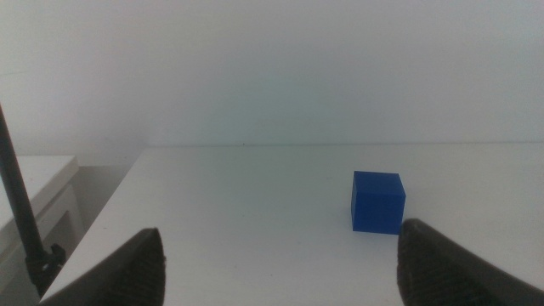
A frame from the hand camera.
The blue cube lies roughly 12.1 in from the fingertips.
